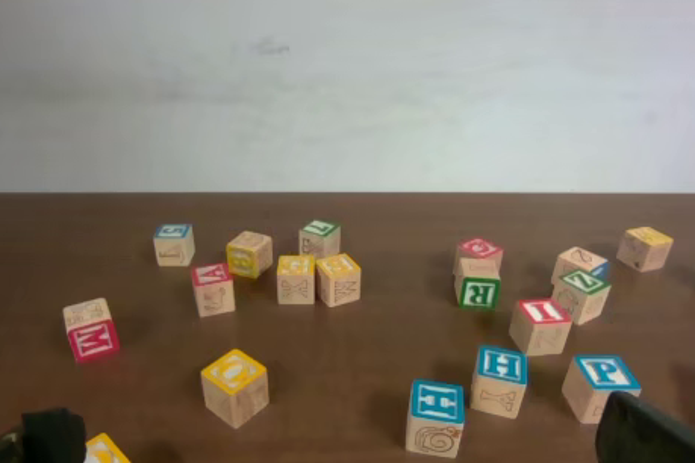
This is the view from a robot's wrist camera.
The block at 232,377 sits 301 mm from the camera.
The cube at 435,418 sits 274 mm from the camera.
From the hand's current position, the cube at 435,418 is to the right.
I need to move sideways to line up with the block at 232,377, and the move is 57 mm left.
